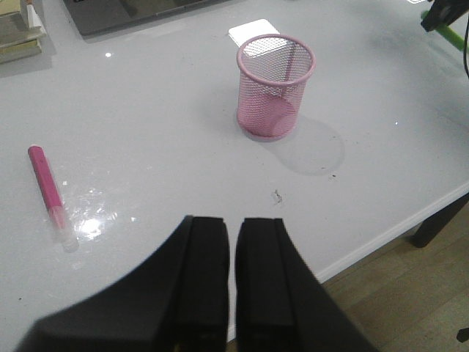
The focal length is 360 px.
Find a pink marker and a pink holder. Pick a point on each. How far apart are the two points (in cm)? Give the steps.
Pink marker: at (51, 197), depth ≈ 39.1 cm
Pink holder: at (275, 62), depth ≈ 44.9 cm
Offset in the image plane ≈ 29.7 cm
Depth offset = 44.9 − 39.1 = 5.8 cm
Total distance = √(offset in the image plane² + depth offset²) = √(29.7² + 5.8²) = 30.3 cm
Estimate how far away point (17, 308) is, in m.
0.336
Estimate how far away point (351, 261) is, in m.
0.372
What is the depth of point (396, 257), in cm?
113.9
